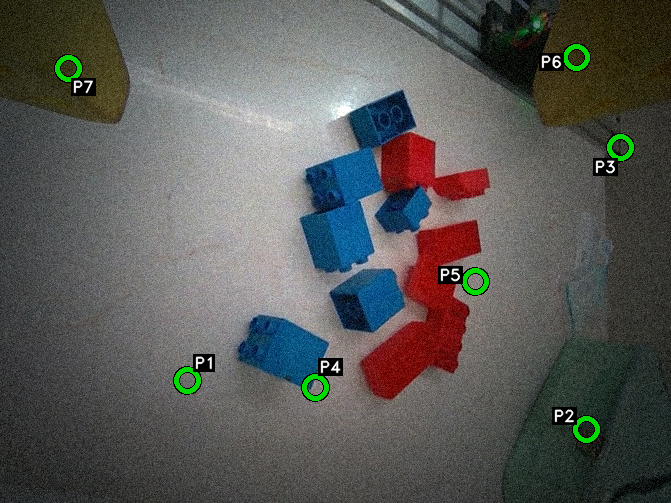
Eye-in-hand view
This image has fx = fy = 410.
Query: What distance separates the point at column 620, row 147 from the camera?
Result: From the viewpoint of this photo, the point at column 620, row 147 is 0.700 metres away.
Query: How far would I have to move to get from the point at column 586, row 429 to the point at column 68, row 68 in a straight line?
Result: The segment joining the point at column 586, row 429 and the point at column 68, row 68 has a length of 0.502 metres.
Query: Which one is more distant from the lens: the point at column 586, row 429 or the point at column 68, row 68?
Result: Ranking the point at column 586, row 429 and the point at column 68, row 68 by depth, the farther comes out as the point at column 586, row 429.
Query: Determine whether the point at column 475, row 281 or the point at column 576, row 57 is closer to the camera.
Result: Looking at the point at column 475, row 281 and the point at column 576, row 57, the camera sits closer to the point at column 576, row 57.
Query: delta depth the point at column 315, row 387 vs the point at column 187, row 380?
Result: Relative to the point at column 187, row 380, the point at column 315, row 387 is further back by 0.055 metres.
